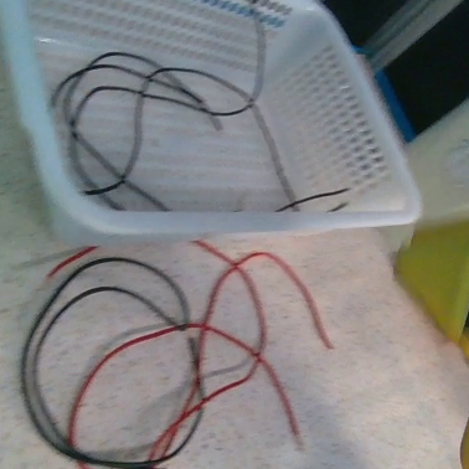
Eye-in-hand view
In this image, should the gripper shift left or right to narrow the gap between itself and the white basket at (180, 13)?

left

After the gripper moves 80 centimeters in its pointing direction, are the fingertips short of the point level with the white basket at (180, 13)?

no

